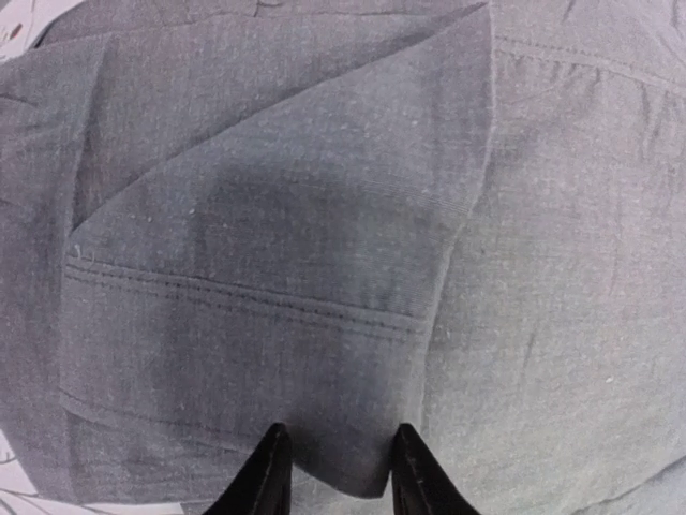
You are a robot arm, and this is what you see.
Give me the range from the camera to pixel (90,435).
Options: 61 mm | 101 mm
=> 101 mm
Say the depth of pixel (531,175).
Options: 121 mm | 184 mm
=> 121 mm
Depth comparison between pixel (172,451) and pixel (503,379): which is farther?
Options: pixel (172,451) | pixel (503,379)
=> pixel (503,379)
